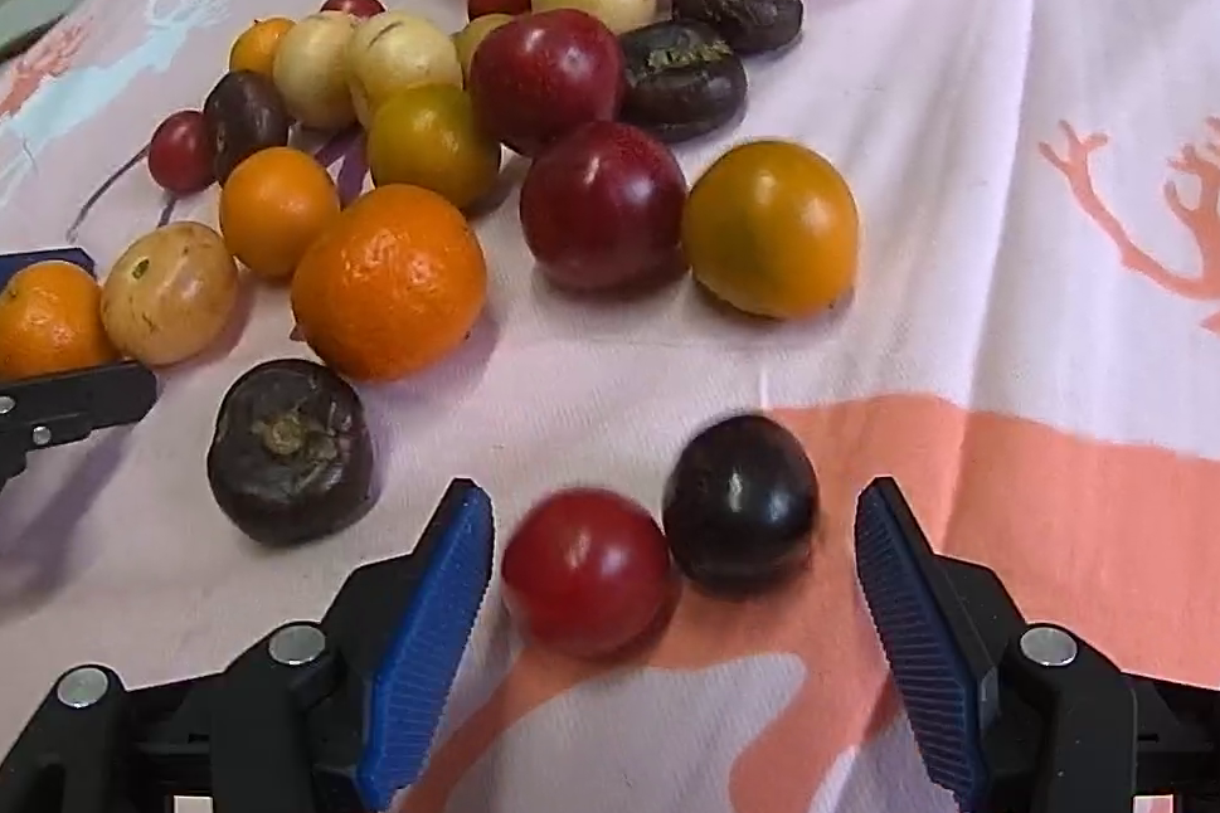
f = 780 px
Question: Give a pixel on a dark plum, and its distance along the optical axis in cm. If something is missing from the image, reply "skip".
Answer: (x=743, y=505), 11.7 cm

Question: Find a red tomato. Give the pixel, then the depth in cm. If something is missing from the image, reply "skip".
Answer: (x=587, y=569), 11.3 cm

